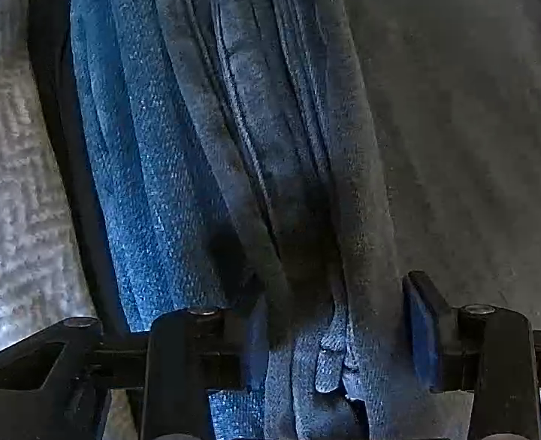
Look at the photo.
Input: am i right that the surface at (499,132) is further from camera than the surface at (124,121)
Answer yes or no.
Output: Yes
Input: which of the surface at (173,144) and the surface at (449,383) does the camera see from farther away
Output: The surface at (173,144), by depth.
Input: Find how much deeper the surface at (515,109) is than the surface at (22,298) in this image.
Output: It's 5.5 centimetres farther away.
